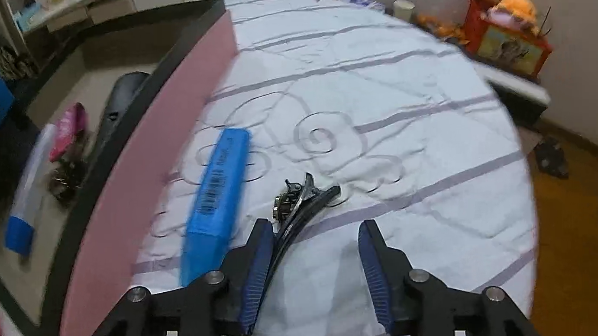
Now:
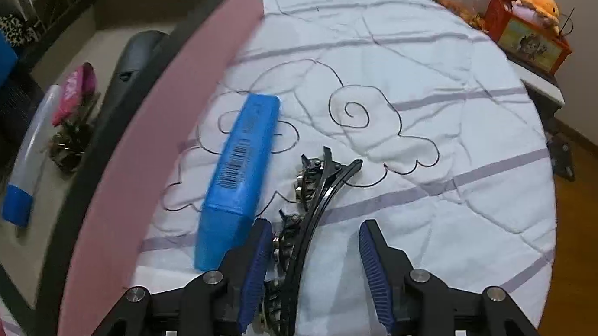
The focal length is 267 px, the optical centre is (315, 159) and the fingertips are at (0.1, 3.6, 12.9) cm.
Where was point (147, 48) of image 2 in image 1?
[132, 88]
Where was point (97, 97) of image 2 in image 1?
[89, 135]
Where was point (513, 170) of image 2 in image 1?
[481, 177]
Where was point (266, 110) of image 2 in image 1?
[237, 142]
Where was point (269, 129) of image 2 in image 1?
[241, 160]
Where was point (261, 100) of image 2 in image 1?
[233, 134]
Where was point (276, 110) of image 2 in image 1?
[247, 142]
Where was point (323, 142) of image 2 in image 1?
[291, 168]
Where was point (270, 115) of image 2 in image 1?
[241, 147]
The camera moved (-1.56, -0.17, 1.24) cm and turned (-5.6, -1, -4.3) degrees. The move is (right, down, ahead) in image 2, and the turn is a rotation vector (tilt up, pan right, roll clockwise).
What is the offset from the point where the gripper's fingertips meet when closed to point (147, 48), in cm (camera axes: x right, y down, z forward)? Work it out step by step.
In image 1: (132, 88)
Lens distortion: too large to triangulate
Depth by eye ≈ 16.7 cm
Right of the camera ≈ -13.4 cm
Down from the camera ≈ -8.9 cm
Offset = (right, down, depth) - fingertips = (-13.4, -8.9, 16.7) - (0.1, 3.6, 12.9) = (-13.5, -12.5, 3.8) cm
Between the fingers? no
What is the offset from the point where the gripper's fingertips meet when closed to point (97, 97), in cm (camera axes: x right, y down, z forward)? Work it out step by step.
In image 1: (89, 135)
Lens distortion: too large to triangulate
Depth by eye ≈ 16.3 cm
Right of the camera ≈ -18.3 cm
Down from the camera ≈ -5.3 cm
Offset = (right, down, depth) - fingertips = (-18.3, -5.3, 16.3) - (0.1, 3.6, 12.9) = (-18.4, -8.9, 3.4) cm
Between the fingers? no
